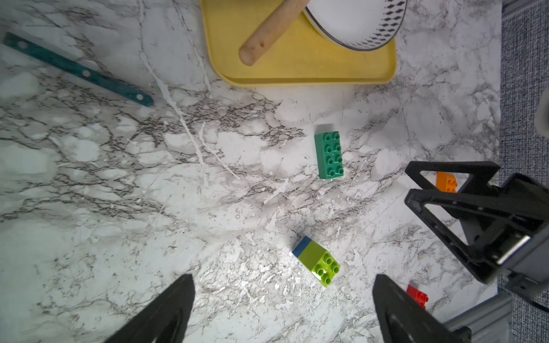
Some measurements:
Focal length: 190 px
How far must the arm move sideways so the gripper is aligned with the yellow tray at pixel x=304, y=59? Tell me briefly. Answer: Looks like 1.3 inches right.
Give me the in-plane correction for aiming the gripper at the dark green brick at pixel x=326, y=141. Answer in a sentence. Answer: Shift 2.6 inches right and 0.3 inches up.
Distance the end effector must still advance to come level with the yellow tray? Tell me briefly. Answer: Roughly 9.8 inches ahead of the tips.
image from the wrist: is it up or down to get on the yellow tray
Answer in a sentence. Answer: I'd say up.
i need the depth for the dark green brick at pixel x=326, y=141
Answer in a sentence. Answer: That's 10.5 inches.
